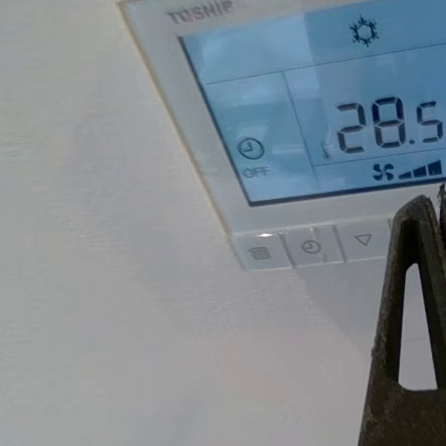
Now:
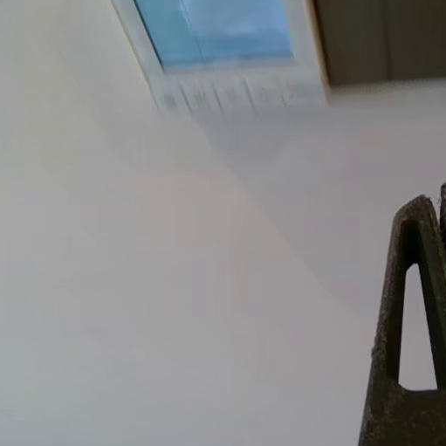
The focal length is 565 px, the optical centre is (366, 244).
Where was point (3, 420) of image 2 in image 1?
out of view
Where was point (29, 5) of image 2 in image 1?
[32, 127]
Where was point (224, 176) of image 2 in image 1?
[334, 345]
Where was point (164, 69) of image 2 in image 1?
[254, 210]
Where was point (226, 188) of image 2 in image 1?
[335, 359]
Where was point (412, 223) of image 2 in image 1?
on the gripper
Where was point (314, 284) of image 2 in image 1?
out of view
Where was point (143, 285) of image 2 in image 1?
out of view
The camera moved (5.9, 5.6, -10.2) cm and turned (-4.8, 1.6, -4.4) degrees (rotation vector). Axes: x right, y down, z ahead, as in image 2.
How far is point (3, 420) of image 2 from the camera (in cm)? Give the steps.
In image 1: out of view, so can't triangulate
Depth by eye ≈ 49.9 cm
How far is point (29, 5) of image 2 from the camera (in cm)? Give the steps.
In image 1: (32, 127)
Lens distortion: too large to triangulate
Depth by eye ≈ 25.4 cm
